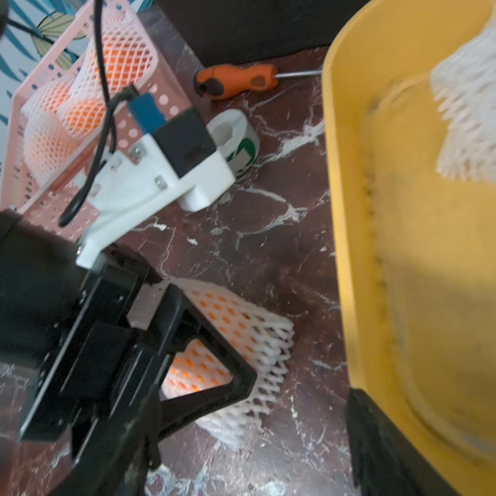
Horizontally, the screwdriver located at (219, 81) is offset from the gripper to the left.
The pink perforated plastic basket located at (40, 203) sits 309 mm from the gripper's fingertips.
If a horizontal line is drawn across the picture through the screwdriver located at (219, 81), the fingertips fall below it.
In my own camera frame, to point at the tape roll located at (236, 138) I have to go up.
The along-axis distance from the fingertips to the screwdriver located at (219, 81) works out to 272 mm.
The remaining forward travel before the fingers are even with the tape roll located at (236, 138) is 198 mm.
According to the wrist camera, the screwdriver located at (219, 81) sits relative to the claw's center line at 100 mm up.
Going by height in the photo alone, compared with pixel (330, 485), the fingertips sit higher.
